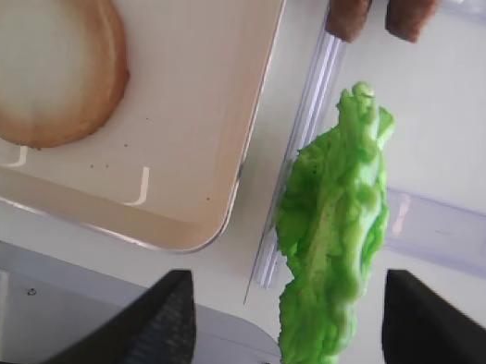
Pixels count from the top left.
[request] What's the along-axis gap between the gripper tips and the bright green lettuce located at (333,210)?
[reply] approx. 0.025 m
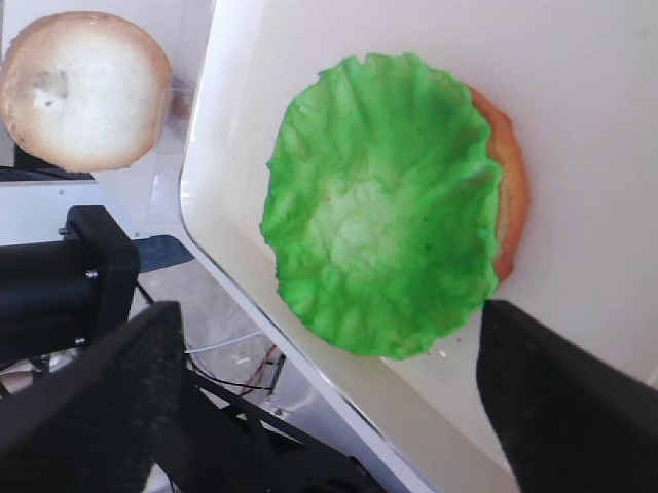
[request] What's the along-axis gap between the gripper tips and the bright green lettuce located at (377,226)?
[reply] approx. 0.070 m
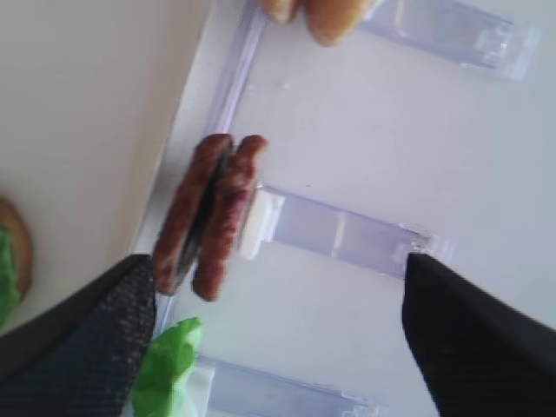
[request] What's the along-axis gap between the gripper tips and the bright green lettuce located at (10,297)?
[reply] approx. 0.120 m
